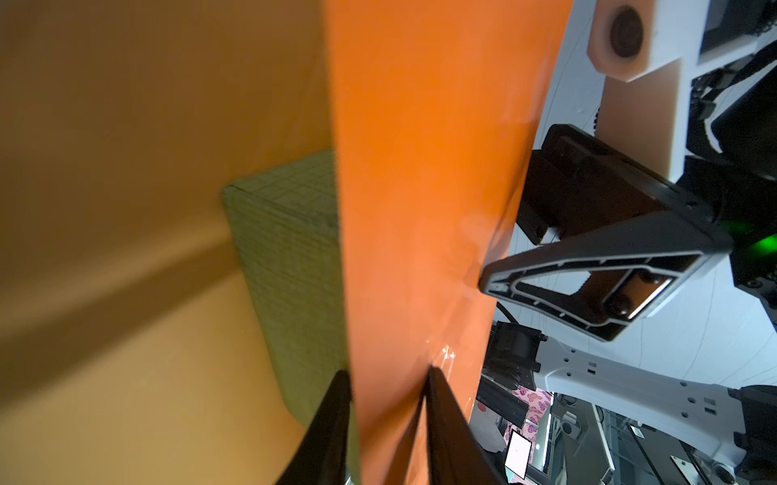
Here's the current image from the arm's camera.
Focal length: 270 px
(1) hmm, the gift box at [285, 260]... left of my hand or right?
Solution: left
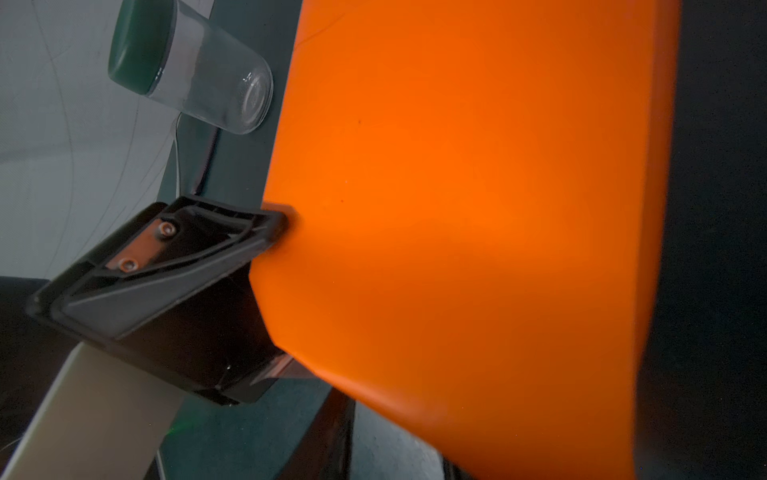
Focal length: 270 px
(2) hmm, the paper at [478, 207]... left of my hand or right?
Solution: right
